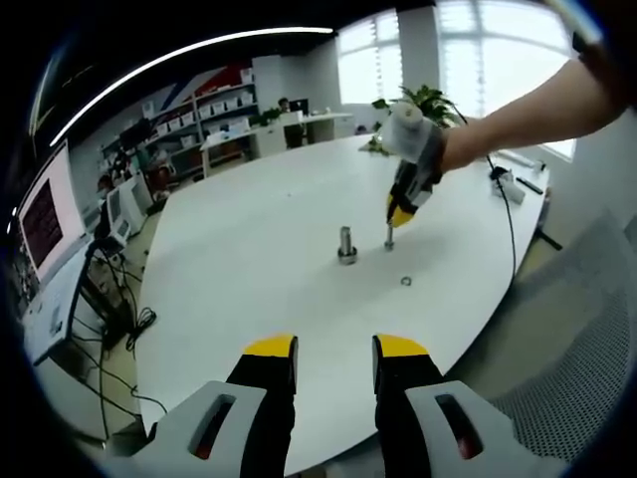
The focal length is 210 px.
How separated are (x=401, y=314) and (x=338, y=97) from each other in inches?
187.44

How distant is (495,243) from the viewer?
375 millimetres

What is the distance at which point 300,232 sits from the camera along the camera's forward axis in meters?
0.466

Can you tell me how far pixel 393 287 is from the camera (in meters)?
0.324

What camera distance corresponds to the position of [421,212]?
1.603ft

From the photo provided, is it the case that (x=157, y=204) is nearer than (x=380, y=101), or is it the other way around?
(x=380, y=101)

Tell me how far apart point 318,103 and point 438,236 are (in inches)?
212.03

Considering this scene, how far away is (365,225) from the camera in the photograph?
0.465m

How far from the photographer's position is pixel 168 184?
339.3 cm

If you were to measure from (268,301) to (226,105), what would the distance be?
18.002 ft

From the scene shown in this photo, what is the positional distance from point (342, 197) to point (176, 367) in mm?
554

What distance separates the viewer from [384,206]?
524 millimetres

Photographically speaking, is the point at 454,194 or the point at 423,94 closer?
the point at 454,194

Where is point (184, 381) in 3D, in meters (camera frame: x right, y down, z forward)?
(-0.217, 0.205, 0.204)

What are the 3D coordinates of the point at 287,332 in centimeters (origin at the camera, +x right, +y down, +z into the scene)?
(-6.3, 12.7, 27.9)

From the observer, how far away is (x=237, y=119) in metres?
4.200
